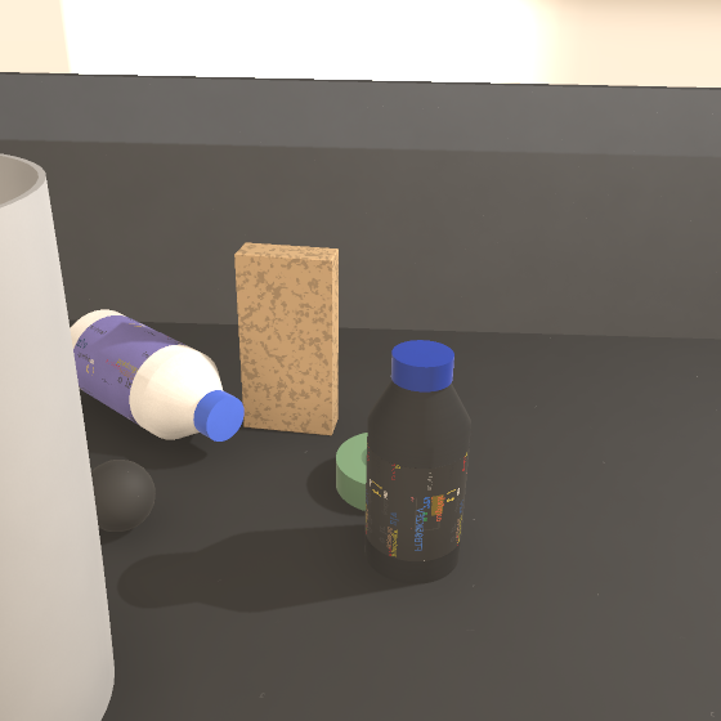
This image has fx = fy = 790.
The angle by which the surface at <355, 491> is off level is 90°.
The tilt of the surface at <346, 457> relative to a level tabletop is 0°.
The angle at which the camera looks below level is 26°.
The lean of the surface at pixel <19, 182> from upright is 0°.
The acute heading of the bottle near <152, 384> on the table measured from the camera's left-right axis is 42°.
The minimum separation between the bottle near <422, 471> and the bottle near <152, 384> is 11.6 centimetres.
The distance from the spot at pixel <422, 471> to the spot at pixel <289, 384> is 17.0 centimetres.
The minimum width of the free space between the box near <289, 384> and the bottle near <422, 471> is 10.1 centimetres.
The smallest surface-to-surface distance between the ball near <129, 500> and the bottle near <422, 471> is 11.9 centimetres.
